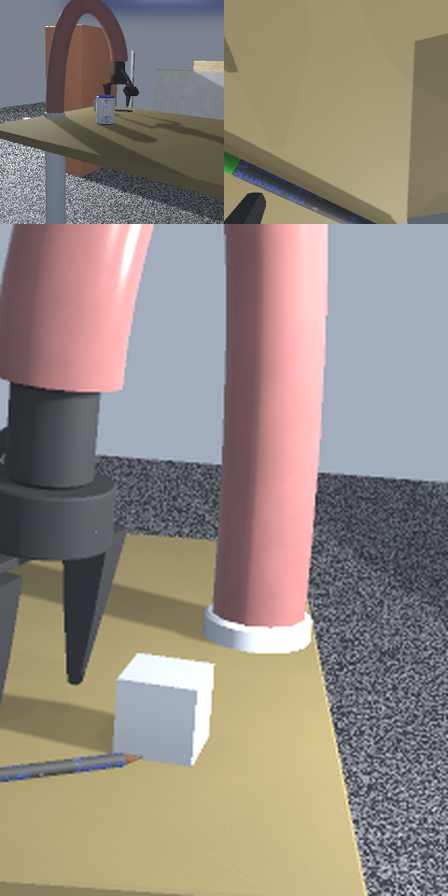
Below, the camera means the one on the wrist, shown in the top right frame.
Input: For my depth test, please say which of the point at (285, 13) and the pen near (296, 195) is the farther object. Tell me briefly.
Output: The pen near (296, 195).
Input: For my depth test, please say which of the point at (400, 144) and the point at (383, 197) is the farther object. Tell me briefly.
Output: The point at (383, 197).
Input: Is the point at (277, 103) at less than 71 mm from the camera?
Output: No
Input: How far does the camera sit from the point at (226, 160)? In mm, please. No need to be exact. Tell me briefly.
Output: Roughly 131 mm.
